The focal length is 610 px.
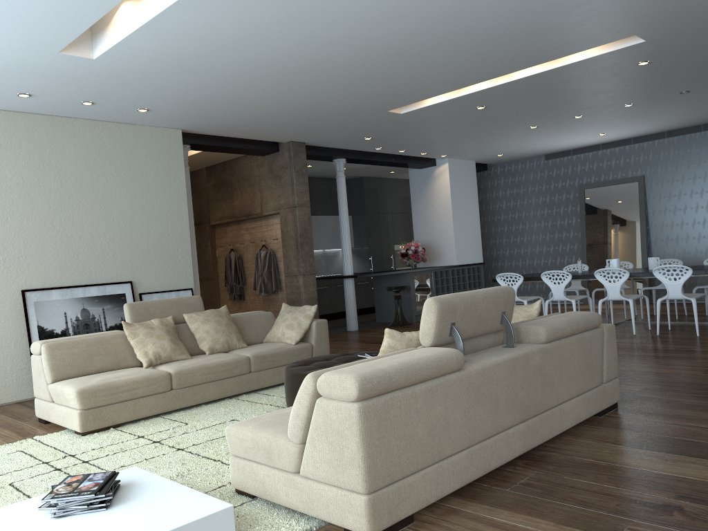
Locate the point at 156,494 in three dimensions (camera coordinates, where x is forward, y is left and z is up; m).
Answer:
(2.75, 0.89, -1.03)

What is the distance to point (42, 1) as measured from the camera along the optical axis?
3.97 m

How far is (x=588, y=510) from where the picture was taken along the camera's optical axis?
266cm

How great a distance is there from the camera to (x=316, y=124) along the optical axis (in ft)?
26.5

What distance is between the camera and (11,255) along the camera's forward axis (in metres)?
6.28

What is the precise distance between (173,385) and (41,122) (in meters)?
3.45

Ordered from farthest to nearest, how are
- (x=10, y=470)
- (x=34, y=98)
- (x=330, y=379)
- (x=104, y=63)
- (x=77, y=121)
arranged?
(x=77, y=121) > (x=34, y=98) > (x=104, y=63) > (x=10, y=470) > (x=330, y=379)

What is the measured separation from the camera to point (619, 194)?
37.0ft

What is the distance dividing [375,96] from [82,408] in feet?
14.5

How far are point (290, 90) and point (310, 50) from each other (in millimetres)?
1208

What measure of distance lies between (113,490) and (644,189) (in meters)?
10.6

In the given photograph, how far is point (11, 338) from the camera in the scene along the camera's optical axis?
6241mm

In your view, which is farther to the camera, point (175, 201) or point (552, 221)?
point (552, 221)

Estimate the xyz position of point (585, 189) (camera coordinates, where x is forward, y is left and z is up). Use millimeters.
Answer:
(11707, -4429, 1459)

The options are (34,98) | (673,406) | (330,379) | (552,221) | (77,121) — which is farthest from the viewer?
(552,221)

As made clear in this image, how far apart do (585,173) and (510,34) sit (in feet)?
23.5

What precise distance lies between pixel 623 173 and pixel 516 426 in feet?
30.5

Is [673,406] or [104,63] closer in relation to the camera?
[673,406]

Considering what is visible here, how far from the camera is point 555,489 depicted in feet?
9.57

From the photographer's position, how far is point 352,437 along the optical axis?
8.16 feet

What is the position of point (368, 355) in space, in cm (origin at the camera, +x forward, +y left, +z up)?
(500, -12, -73)

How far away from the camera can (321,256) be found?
528 inches
